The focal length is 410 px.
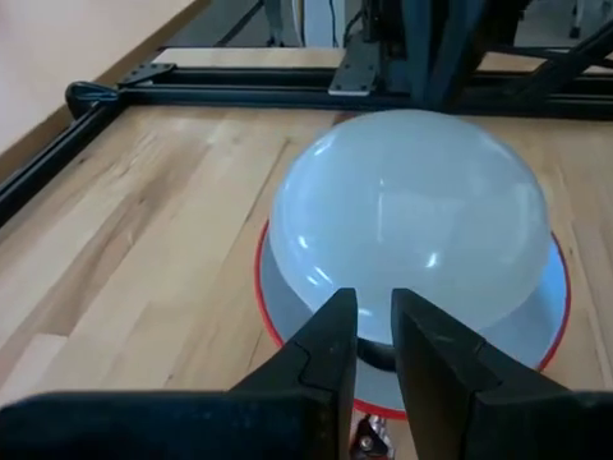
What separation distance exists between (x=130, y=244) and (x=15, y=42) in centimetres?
67.6

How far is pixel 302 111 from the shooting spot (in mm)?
516

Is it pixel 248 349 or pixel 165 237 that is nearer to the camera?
pixel 248 349

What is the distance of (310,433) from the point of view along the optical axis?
0.04 metres

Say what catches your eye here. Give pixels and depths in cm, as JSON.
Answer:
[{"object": "lamp shade", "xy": [410, 217], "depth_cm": 13.5}]

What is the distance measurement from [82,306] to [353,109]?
1.144 feet

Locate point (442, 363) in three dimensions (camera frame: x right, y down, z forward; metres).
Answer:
(0.023, 0.022, 0.067)

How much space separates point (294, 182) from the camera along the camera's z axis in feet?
0.49

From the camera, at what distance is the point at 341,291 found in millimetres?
102

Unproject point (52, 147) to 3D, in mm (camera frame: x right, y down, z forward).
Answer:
(-288, -94, 492)

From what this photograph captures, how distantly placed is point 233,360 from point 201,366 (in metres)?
0.02

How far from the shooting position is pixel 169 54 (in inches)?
27.38

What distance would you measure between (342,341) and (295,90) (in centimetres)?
49.0

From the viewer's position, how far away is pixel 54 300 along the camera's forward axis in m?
0.35

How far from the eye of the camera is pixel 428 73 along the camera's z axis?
168mm

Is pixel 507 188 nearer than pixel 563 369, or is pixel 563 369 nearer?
pixel 507 188

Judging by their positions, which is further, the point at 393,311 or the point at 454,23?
the point at 454,23

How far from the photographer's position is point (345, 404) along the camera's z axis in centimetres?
6.8
